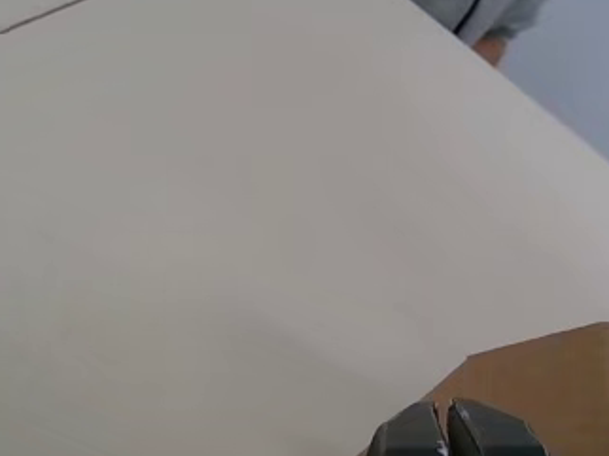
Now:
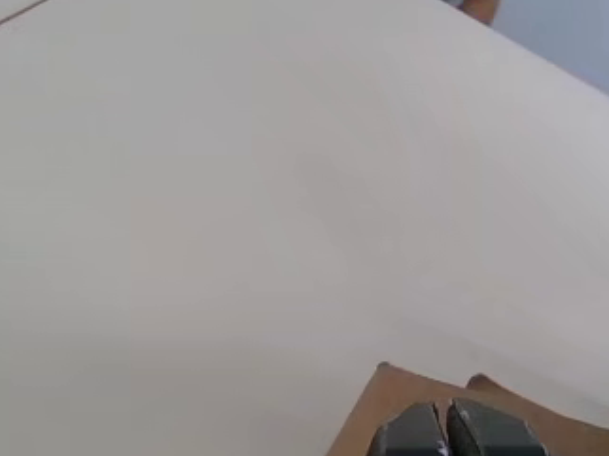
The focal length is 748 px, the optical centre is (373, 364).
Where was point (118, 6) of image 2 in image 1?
[176, 5]
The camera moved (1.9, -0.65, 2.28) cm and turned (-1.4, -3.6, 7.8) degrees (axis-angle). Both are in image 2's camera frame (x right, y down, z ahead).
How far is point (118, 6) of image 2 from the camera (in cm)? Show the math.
In image 1: (176, 5)
Lens distortion: small
With the camera's turn undone = (176, 5) rotated by (1.4, 3.6, -7.8) degrees = (176, 15)
Shift in x = 176 - 118 = 58 px
Pixels from centre = 176 - 373 = -197 px
Depth = (focal length × move right - pixels from centre × move ahead) / shift = (748 × 1.9 - (-197) × 2.28) / 58 = (1421.2 - (-449.16)) / 58 = 1870.36 / 58 = 32.2 cm
